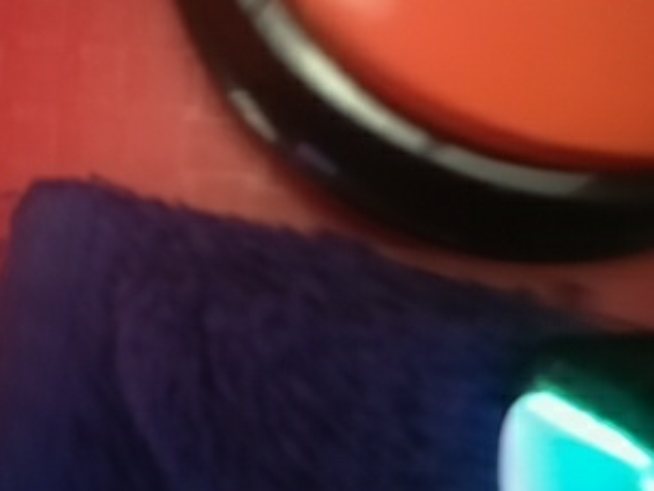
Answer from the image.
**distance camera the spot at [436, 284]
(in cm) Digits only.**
8.1

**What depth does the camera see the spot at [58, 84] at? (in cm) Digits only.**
8.7

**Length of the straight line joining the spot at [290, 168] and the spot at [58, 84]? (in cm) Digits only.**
3.2

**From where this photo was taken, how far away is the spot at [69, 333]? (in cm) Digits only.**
7.6

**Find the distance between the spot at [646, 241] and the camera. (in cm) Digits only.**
8.6

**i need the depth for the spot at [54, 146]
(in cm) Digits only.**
8.6

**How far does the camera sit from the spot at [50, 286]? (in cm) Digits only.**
7.7

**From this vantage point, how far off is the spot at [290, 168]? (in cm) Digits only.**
8.8

